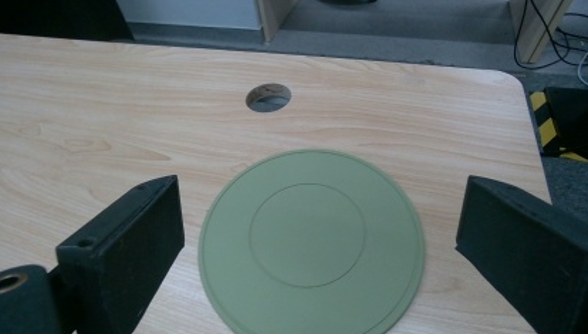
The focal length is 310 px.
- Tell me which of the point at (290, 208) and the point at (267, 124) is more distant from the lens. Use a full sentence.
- In this photo, of the point at (290, 208) and the point at (267, 124), the more distant one is the point at (267, 124).
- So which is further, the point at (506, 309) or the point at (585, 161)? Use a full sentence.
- Seen from the camera, of the point at (506, 309) and the point at (585, 161) the further one is the point at (585, 161).
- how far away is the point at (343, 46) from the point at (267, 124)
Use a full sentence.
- The estimated distance from the point at (343, 46) to the point at (267, 124) is 131.3cm.
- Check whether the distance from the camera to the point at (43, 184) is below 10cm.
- no
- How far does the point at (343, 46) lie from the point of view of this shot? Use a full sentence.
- From the viewpoint of this photo, the point at (343, 46) is 147.7cm away.
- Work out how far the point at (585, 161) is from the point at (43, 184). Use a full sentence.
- The distance of the point at (585, 161) from the point at (43, 184) is about 136.5cm.
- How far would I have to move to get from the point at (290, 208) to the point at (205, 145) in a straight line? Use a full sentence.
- The straight-line distance between the point at (290, 208) and the point at (205, 145) is 11.5cm.
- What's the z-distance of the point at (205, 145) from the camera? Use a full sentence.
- Measured from the camera, the point at (205, 145) is 29.8cm away.
